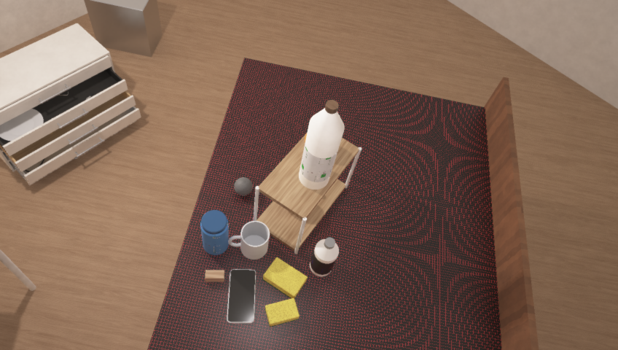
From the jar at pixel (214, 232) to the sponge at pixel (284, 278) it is 0.25 metres.
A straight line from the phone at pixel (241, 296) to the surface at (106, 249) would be 1.28 metres long.
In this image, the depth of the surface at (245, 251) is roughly 1.44 metres.
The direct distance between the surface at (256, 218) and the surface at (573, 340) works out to 1.91 metres.
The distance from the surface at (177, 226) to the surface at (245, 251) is 1.17 metres.
